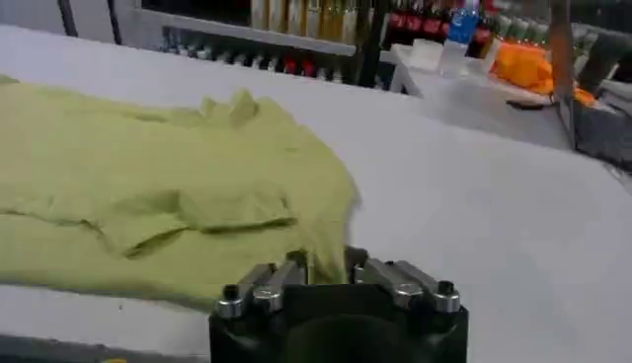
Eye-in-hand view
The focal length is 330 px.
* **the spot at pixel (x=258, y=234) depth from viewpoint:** 29.6 cm
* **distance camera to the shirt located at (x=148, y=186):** 32.1 cm
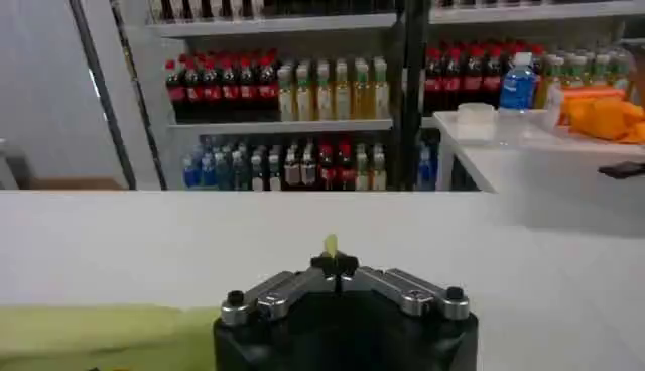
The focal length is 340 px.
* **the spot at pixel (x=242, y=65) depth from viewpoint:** 123.6 cm
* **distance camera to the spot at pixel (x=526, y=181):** 61.2 cm
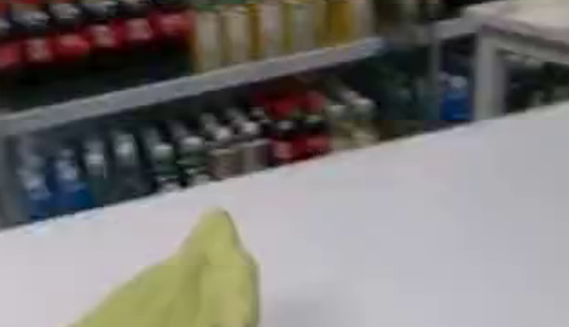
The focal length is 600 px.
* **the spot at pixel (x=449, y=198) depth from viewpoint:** 56.1 cm
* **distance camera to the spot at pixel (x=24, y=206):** 128.7 cm
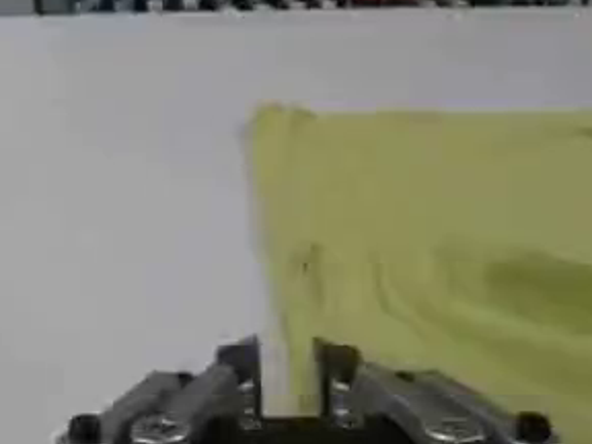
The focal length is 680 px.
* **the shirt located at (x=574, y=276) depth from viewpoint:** 33.7 cm
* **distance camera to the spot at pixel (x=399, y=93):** 53.0 cm
